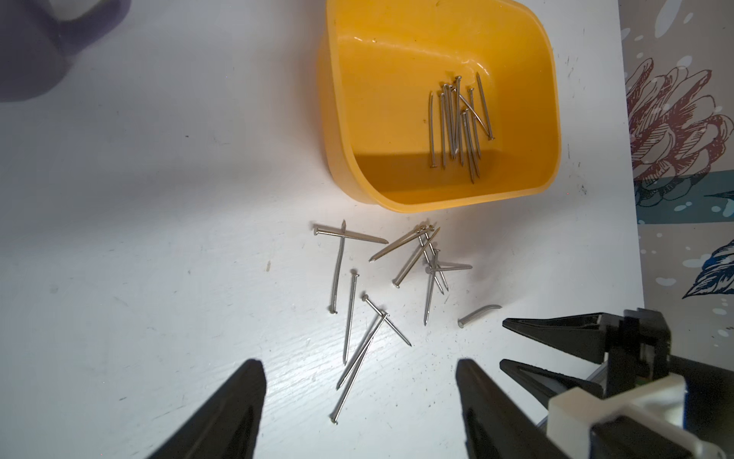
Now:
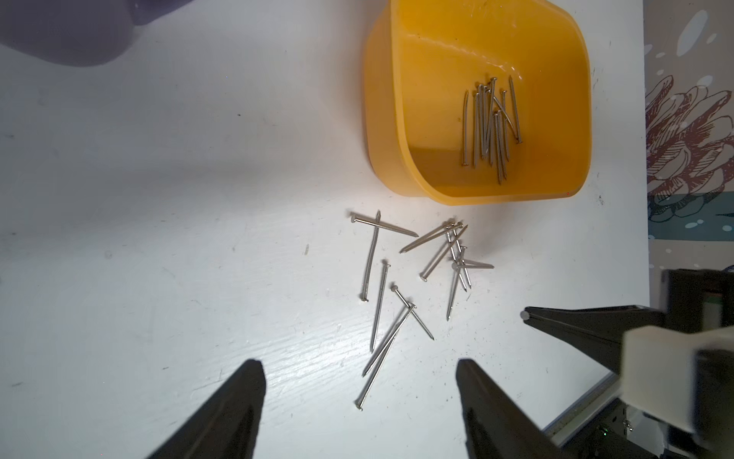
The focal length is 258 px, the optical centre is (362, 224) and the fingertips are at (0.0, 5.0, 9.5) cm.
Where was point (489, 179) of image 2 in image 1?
[460, 179]
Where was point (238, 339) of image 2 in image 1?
[200, 362]
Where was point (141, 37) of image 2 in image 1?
[74, 66]
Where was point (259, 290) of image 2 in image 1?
[219, 312]
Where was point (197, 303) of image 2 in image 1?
[153, 330]
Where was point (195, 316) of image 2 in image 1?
[152, 343]
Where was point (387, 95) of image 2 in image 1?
[331, 105]
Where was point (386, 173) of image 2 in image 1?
[344, 183]
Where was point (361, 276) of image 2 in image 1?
[329, 288]
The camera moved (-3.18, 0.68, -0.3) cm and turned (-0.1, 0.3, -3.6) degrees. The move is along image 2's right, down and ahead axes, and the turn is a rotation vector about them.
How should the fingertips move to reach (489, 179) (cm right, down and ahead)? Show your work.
In image 1: (460, 179)
Lens distortion: small
With the camera's turn undone = (460, 179) rotated by (0.1, -0.3, 3.6) degrees = (461, 185)
Disparity in x = 461 - 489 = -28 px
Pixels from centre = 461 - 362 = 99 px
Depth = (focal length * move right - pixels from centre * move ahead) / disparity = (258 * (-3.18) - 99 * (-0.3)) / (-28) = (-820.44 - (-29.7)) / (-28) = -790.74 / (-28) = 28.2 cm
Right of the camera: about 13.9 cm
Down from the camera: about -4.6 cm
From the fingertips = (right, down, depth) - fingertips = (13.9, -4.6, 28.2) - (0.0, 5.0, 9.5) = (13.9, -9.6, 18.7) cm
If I closed now, would that point be between the fingertips? no
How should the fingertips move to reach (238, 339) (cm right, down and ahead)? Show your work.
In image 1: (200, 362)
Lens distortion: small
With the camera's turn undone = (200, 362) rotated by (0.1, -0.3, 3.6) degrees = (190, 351)
Disparity in x = 190 - 238 = -48 px
Pixels from centre = 190 - 362 = -172 px
Depth = (focal length * move right - pixels from centre * move ahead) / disparity = (258 * (-3.18) - (-172) * (-0.3)) / (-48) = (-820.44 - 51.6) / (-48) = -872.04 / (-48) = 18.2 cm
Right of the camera: about -8.8 cm
Down from the camera: about 7.6 cm
From the fingertips = (right, down, depth) - fingertips = (-8.8, 7.6, 18.2) - (0.0, 5.0, 9.5) = (-8.8, 2.6, 8.7) cm
If I closed now, would that point be between the fingertips? no
